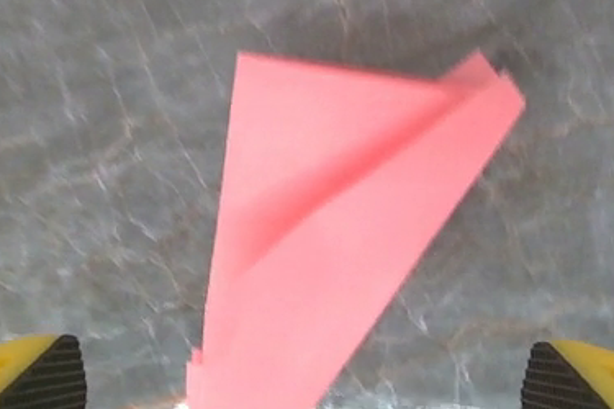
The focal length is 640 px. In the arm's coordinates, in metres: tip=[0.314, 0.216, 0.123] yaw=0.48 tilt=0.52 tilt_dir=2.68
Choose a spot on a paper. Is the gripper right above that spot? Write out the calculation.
Paper: at (349, 164)
Going straight down, the gripper lands at: (411, 236)
Offset right in the picture ≈ -0.019 m
Offset up in the picture ≈ 0.020 m
Picture right, in the arm's axes = (cos(yaw), sin(yaw)) = (cos(0.48), sin(0.48)) = (0.887, 0.462)
Picture up, in the arm's axes = (-sin(yaw), cos(yaw)) = (-0.462, 0.887)
Move = offset right × picture right + offset up × picture up = -0.019 × (0.887, 0.462) + 0.020 × (-0.462, 0.887) = (-0.026, 0.009) m
Target = tip + move = (0.314, 0.216) + (-0.026, 0.009) = (0.288, 0.225) m
Distance to move = √((-0.026)² + 0.009²) = 0.028 m
Lined up (within 0.02 m)? 0.028 ≥ 0.02, so no
